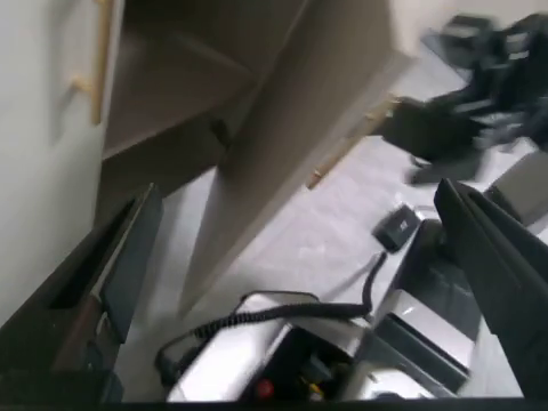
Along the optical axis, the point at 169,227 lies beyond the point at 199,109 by 0.302 m.
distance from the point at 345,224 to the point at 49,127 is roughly 0.981 m
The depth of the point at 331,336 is 0.763 m.
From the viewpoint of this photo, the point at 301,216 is 1.129 m away.
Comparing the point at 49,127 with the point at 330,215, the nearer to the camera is the point at 49,127.
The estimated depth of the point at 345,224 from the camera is 1.210 m.
